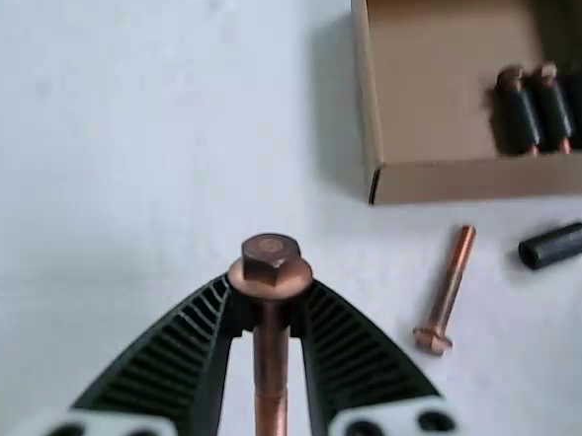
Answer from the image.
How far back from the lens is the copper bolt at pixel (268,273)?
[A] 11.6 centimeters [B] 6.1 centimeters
[A]
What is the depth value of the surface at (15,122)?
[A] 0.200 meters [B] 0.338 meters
[B]
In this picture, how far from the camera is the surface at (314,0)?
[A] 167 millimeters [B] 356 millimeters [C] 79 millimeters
[B]
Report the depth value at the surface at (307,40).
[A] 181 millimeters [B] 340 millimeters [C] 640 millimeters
[B]
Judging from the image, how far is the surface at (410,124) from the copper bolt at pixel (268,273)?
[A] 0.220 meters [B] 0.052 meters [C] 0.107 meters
[A]
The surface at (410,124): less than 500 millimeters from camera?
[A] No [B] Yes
[B]
